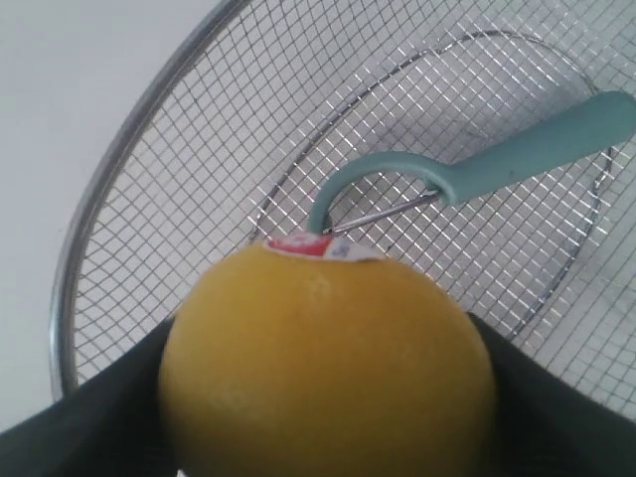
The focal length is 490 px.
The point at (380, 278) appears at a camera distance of 9 centimeters.
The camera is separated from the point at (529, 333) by 23 centimeters.
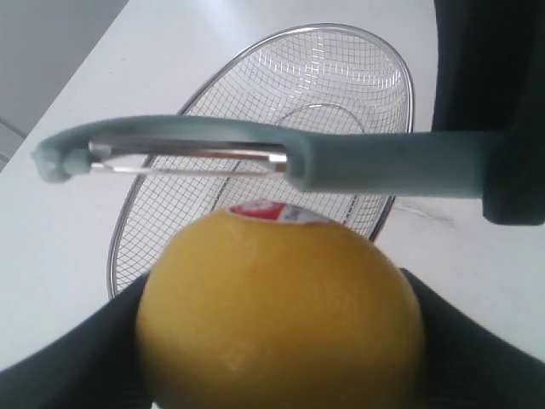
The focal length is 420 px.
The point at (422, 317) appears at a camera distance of 9 centimeters.
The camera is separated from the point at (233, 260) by 8 centimeters.
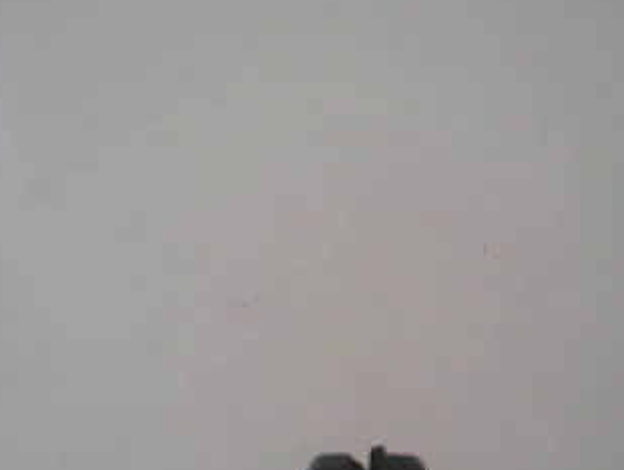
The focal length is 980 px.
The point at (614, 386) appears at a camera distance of 29 centimeters.
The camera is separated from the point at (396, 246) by 35 centimeters.
